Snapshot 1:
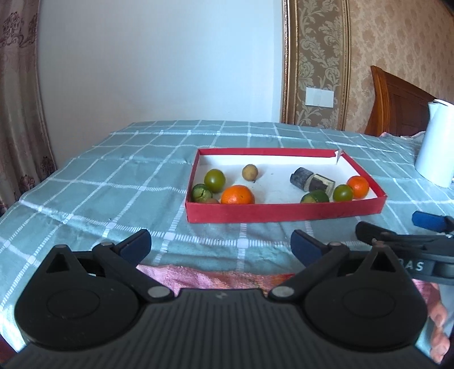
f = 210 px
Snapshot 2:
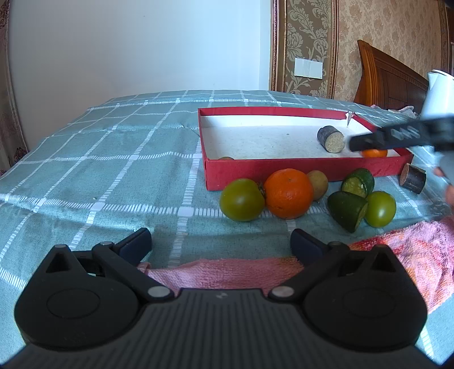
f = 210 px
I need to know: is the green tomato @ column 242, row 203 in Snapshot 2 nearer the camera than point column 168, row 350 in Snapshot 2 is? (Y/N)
N
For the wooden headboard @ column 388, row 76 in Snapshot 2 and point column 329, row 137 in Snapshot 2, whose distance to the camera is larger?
wooden headboard @ column 388, row 76 in Snapshot 2
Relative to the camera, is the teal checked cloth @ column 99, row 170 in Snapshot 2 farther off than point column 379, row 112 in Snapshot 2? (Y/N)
N
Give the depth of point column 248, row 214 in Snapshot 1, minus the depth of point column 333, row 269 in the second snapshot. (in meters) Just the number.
0.190
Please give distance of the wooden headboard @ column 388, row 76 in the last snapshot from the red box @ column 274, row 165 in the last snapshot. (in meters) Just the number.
1.432
